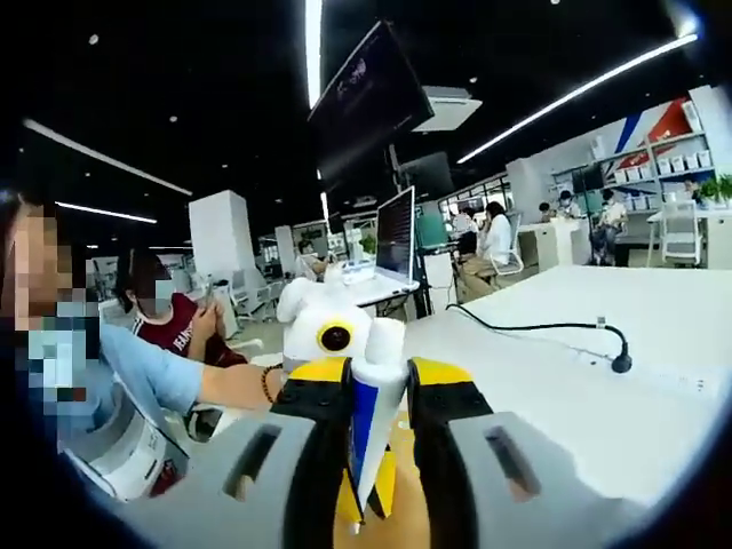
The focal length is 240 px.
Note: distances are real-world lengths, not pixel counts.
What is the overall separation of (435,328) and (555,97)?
4.294m

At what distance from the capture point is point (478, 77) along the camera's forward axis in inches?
90.96

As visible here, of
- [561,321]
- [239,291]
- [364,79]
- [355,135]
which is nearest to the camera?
[561,321]

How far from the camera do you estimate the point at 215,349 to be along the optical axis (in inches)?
29.45

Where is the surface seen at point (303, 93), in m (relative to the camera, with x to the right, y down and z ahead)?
(-0.886, -1.969, 2.382)

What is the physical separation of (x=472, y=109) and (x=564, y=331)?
349.0cm

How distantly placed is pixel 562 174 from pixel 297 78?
207.66 inches

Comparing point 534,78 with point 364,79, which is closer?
point 364,79

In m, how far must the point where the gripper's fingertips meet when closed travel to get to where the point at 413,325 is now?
0.537

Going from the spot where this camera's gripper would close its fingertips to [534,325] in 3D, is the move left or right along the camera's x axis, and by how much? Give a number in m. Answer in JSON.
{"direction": "right", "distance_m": 0.336}

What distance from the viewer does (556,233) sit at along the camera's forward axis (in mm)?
2574

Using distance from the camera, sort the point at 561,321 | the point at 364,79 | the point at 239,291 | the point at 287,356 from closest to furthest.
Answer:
the point at 287,356, the point at 561,321, the point at 364,79, the point at 239,291

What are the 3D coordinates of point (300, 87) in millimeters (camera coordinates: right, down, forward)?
(-896, -1968, 2254)

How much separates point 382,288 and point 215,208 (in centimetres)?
502.0

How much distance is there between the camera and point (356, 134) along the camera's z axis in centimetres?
67.7

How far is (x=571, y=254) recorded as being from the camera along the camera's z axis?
2.578m

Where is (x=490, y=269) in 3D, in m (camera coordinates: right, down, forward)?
(1.177, 0.152, 2.315)

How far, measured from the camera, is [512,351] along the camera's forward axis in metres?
0.369

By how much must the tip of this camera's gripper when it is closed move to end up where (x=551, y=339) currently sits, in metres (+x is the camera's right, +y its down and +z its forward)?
(0.324, 0.106, 0.226)

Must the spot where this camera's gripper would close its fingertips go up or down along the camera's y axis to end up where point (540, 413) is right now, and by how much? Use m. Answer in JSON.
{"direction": "down", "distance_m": 0.141}

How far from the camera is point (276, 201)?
553.9 cm

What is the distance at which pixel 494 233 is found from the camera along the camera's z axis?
91.24 inches

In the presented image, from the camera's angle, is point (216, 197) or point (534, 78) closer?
point (534, 78)

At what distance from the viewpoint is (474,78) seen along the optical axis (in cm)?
234.0

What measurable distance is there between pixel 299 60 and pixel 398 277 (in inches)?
98.40

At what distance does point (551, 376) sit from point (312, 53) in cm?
236.5
